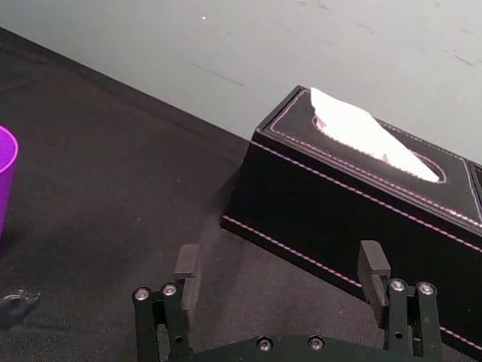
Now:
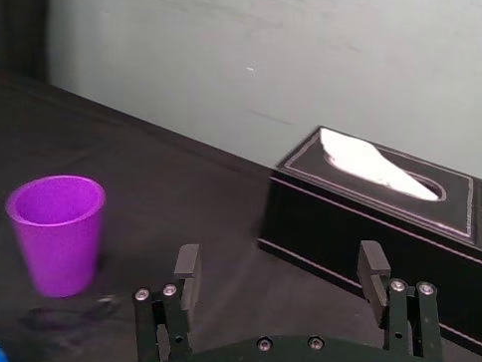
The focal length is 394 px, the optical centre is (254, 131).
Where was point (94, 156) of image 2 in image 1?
[4, 96]
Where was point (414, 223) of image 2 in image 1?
[425, 209]
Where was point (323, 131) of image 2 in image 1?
[312, 91]
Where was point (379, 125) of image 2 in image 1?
[341, 95]
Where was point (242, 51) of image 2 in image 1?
out of view
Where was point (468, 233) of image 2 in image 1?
[481, 223]
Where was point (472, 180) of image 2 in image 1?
[464, 161]
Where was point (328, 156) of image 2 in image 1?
[317, 120]
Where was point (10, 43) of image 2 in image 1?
out of view
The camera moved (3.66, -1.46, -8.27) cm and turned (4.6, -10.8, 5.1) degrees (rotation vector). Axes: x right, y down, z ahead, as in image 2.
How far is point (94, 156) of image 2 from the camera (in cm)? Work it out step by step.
Same point in image 1: (4, 96)
Lens distortion: small
With the camera's turn undone = (4, 96) rotated by (-4.6, 10.8, -5.1) degrees = (98, 147)
Shift in y = 147 - 156 = -9 px, too small to triangulate
Depth by eye ≈ 50.3 cm
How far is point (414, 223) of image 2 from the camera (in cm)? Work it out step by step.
Same point in image 1: (425, 209)
Lens distortion: small
With the camera's turn undone = (425, 209) rotated by (-4.6, 10.8, -5.1) degrees = (536, 232)
Shift in x = 536 - 414 = 122 px
Pixels from centre = 536 - 254 = 282 px
Depth = (focal length · move right - pixels from centre · move ahead) / shift = (394 · 3.66 - 282 · (-8.27)) / 122 = (1442.04 - (-2332.14)) / 122 = 3774.18 / 122 = 30.9 cm
